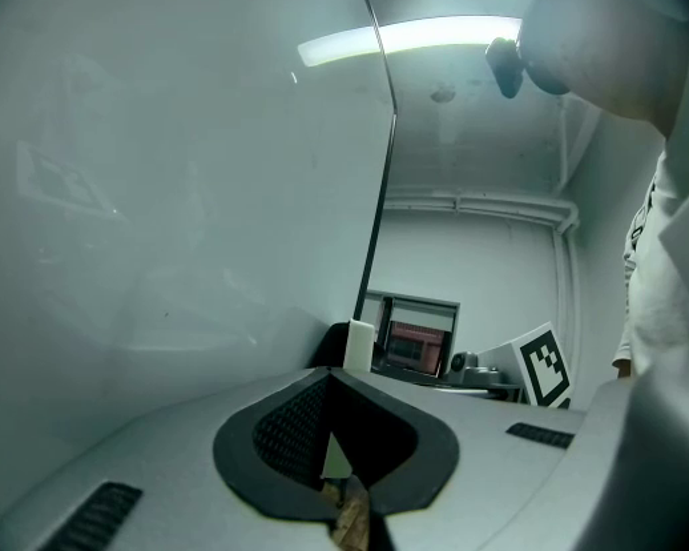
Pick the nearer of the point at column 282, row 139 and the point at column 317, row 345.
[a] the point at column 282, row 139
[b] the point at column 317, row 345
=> [a]
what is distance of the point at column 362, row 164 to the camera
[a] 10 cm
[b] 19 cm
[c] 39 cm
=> [b]
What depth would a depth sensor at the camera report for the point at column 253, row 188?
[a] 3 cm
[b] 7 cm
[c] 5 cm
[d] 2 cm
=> [b]
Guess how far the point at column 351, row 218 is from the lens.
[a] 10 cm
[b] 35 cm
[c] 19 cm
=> [c]
